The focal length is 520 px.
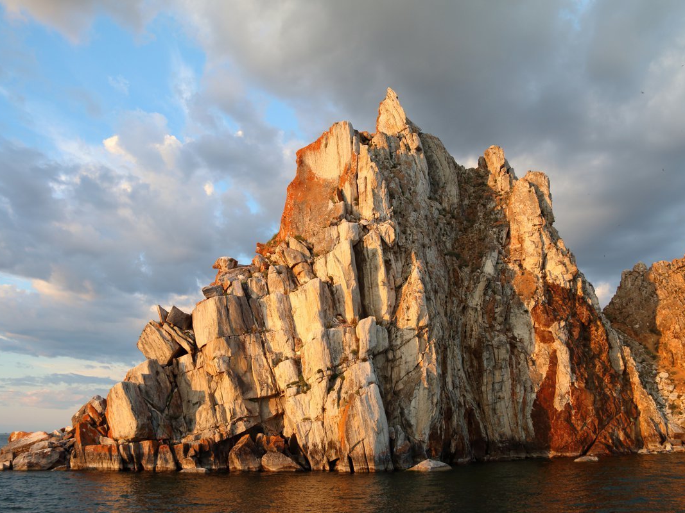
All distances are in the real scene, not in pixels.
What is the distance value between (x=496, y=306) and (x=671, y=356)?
97.9 feet

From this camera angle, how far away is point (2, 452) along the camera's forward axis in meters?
66.8

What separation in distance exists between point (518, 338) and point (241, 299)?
36459mm

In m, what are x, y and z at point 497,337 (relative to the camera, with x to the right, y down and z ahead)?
(20.52, 10.77, 69.00)

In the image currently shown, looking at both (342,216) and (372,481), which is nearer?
(372,481)

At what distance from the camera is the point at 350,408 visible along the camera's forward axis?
175 feet

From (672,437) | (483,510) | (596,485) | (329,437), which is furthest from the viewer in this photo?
(672,437)

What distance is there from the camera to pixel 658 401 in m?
70.8

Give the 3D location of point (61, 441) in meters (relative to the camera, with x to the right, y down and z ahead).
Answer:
(-35.13, 23.21, 66.79)

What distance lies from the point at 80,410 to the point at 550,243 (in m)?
66.5

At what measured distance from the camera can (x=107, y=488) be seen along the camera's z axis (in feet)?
150

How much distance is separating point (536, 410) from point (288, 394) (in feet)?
103

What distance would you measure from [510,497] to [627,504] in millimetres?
7672

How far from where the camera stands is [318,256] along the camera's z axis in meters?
68.4

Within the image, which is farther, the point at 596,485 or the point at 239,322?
the point at 239,322

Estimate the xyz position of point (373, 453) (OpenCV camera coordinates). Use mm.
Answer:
(3084, 19645, 52306)

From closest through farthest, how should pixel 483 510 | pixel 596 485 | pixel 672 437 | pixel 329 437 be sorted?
pixel 483 510 → pixel 596 485 → pixel 329 437 → pixel 672 437

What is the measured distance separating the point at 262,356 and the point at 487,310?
30.9m

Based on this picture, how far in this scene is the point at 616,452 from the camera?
62.9m

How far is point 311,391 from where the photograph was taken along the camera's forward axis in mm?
56839

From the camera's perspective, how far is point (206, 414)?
59403 millimetres

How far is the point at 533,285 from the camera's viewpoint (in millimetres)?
71270

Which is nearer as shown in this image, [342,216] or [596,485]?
[596,485]
